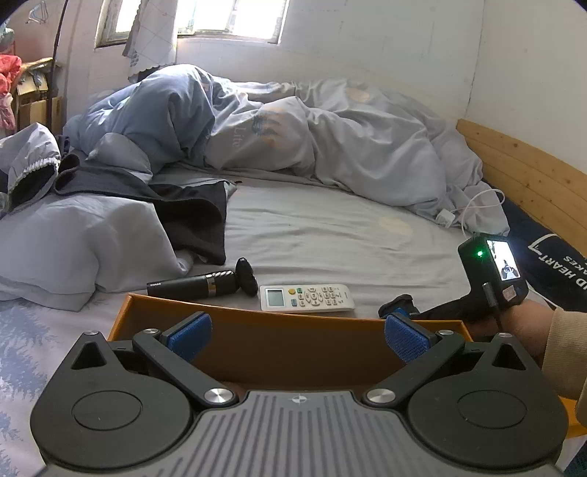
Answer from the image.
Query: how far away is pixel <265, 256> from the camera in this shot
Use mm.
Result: Depth: 454mm.
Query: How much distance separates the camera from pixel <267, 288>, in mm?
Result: Estimated at 374mm.
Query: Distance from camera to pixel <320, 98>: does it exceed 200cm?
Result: no
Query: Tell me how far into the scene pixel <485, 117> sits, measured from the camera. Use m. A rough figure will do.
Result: Close to 1.11m.
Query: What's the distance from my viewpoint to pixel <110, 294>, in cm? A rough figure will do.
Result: Close to 31cm.
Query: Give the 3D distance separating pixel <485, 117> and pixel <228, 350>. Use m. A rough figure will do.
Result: 1.62m or so.
